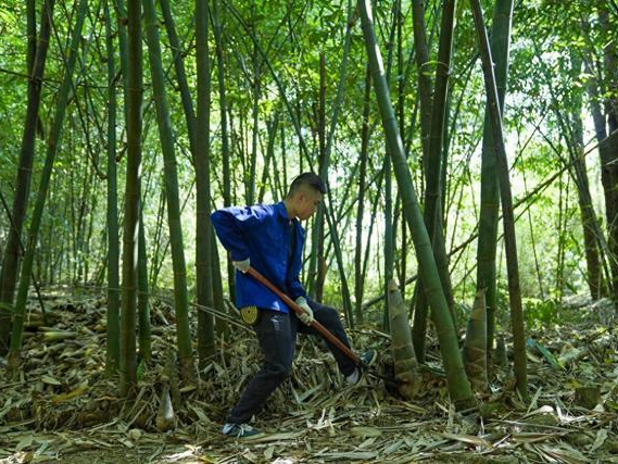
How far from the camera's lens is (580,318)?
493cm

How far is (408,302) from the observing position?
5.88 m

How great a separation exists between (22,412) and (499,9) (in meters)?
2.75

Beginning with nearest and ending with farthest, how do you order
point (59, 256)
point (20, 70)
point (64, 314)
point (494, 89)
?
point (494, 89) < point (64, 314) < point (20, 70) < point (59, 256)

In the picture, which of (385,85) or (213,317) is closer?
(385,85)

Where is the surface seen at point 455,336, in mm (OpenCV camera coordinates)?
(584, 415, 2703)

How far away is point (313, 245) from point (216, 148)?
265 cm

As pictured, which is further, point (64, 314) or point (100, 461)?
point (64, 314)

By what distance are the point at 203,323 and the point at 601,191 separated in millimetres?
13815

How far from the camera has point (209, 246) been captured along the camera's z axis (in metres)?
3.05

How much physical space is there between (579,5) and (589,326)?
1951 millimetres

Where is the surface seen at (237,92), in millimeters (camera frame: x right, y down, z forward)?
(-469, -910, 4464)

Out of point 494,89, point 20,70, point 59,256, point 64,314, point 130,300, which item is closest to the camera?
point 494,89

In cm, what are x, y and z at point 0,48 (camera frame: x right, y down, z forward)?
(-254, -151, 564)

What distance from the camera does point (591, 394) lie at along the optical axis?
2.70 m

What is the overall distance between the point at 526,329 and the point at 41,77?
317 cm

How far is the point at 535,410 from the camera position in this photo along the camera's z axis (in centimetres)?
264

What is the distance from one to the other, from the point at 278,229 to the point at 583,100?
3975 mm

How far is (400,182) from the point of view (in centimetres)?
265

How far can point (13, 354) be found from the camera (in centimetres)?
370

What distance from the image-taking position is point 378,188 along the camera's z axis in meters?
4.82

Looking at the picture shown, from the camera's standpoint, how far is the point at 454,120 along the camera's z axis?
13.2ft

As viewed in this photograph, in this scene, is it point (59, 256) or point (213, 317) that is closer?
point (213, 317)
